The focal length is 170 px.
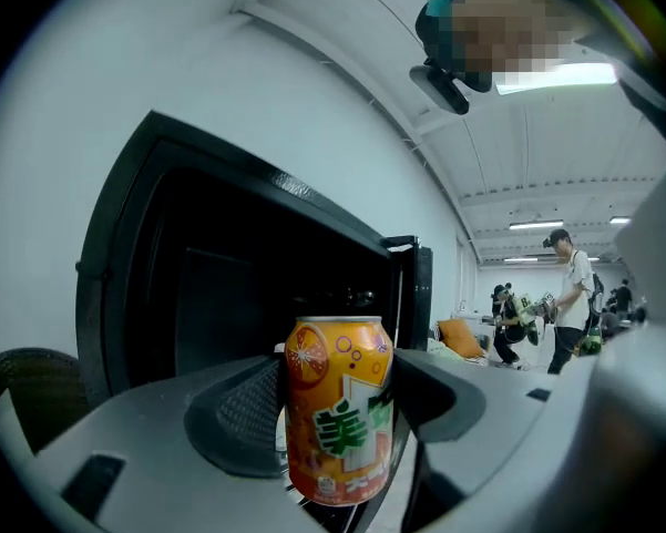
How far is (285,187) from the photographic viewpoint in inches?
5.42

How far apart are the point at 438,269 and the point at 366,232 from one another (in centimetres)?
230.8

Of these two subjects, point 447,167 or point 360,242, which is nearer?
point 360,242

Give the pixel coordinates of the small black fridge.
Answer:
(202, 289)

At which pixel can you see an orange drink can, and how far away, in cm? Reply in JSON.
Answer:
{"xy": [338, 409], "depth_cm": 6.8}

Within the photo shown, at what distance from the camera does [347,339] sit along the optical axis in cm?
7.7

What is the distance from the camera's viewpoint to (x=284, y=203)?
13.7cm

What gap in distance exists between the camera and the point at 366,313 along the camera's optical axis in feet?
0.965

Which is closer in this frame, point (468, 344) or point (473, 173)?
point (468, 344)

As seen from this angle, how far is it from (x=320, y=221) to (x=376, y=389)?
0.146 m

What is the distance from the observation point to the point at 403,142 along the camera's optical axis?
1646 millimetres

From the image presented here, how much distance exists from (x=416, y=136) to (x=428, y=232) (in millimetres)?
1124

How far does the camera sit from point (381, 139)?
1340 mm

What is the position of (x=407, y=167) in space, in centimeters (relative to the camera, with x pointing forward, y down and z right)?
(163.0, -109.9, 81.4)

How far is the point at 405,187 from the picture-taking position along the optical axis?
5.070 ft

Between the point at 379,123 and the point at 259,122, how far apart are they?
4.166 feet

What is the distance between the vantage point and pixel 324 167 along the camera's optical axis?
0.904m

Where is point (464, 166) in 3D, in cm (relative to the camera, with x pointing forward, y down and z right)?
(189.0, -148.8, 192.5)

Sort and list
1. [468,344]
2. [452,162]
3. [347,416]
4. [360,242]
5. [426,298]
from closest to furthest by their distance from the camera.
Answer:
[347,416], [360,242], [426,298], [468,344], [452,162]
